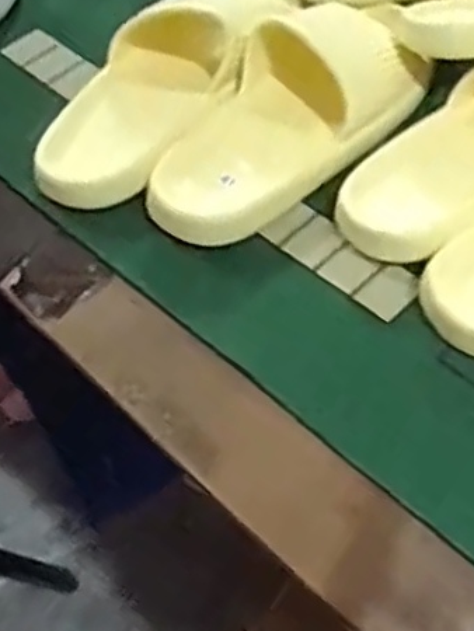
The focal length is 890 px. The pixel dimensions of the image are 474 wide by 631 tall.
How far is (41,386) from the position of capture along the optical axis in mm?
1129

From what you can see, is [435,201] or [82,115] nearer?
[435,201]

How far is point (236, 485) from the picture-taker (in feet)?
1.607

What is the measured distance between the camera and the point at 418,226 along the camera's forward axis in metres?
0.542

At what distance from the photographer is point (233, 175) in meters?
0.584

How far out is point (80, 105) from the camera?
24.85 inches

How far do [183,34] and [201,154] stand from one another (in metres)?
0.093

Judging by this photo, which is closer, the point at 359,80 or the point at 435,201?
the point at 435,201

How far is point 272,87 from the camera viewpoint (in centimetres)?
61.9

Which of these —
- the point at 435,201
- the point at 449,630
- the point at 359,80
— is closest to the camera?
the point at 449,630

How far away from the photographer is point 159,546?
1.091 m

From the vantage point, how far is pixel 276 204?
1.900ft

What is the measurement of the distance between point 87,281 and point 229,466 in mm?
156

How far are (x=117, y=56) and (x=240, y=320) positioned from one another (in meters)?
0.227

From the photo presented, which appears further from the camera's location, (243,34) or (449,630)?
(243,34)

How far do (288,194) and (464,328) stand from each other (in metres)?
0.150

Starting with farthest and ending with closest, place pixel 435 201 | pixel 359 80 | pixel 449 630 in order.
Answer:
pixel 359 80 > pixel 435 201 > pixel 449 630

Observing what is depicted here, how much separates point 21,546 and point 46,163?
0.671 metres

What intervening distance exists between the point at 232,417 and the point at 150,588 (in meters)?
0.636

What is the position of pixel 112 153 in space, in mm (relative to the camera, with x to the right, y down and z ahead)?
(-83, -109, 599)

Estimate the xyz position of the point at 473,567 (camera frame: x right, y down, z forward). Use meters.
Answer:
(0.119, 0.127, 0.441)

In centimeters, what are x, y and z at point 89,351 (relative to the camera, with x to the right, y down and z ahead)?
(-8.9, 2.2, 53.8)

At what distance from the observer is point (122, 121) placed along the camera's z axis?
615 mm
